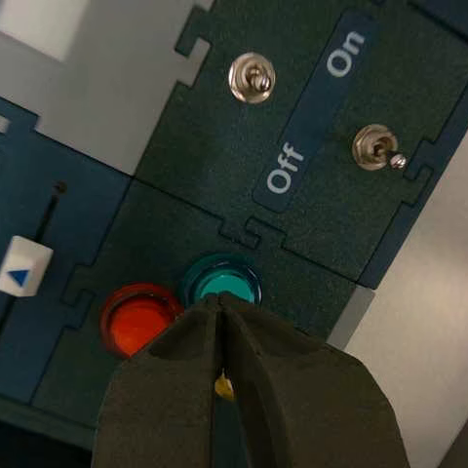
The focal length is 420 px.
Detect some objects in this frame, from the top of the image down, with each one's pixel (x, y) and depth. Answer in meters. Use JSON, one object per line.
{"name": "metal toggle switch", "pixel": [252, 78], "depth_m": 0.150}
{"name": "metal toggle switch", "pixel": [374, 147], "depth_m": 0.157}
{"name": "red push button", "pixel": [135, 315], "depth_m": 0.156}

